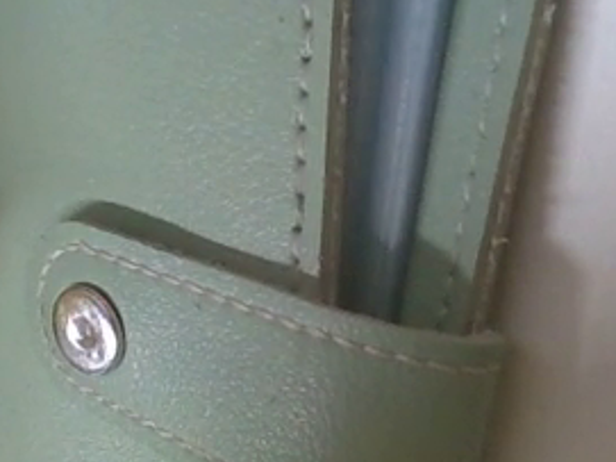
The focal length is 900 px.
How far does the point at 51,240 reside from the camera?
9.6cm

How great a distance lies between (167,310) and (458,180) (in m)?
0.03

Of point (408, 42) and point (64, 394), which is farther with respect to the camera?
point (64, 394)

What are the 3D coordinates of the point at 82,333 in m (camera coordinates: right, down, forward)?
(-0.024, 0.011, 0.095)

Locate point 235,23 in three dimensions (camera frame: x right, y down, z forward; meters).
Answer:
(-0.007, -0.019, 0.082)

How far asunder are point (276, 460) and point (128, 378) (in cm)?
2.0

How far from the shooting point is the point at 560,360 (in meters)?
0.08

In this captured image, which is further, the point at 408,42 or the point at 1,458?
the point at 1,458

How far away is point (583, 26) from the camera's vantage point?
79 mm

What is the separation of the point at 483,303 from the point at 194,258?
2.7cm

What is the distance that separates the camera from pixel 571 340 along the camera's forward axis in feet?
0.27

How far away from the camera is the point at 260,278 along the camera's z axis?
84mm

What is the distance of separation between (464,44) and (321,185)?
0.02 m

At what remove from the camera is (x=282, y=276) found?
0.271ft

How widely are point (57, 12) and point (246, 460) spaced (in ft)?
0.17

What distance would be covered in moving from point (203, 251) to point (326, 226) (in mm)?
14

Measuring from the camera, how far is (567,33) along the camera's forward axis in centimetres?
8.0

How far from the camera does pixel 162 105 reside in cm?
8.8

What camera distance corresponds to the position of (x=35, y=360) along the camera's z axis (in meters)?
0.10

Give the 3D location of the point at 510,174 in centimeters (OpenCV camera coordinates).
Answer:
(1.7, -0.5, 7.9)
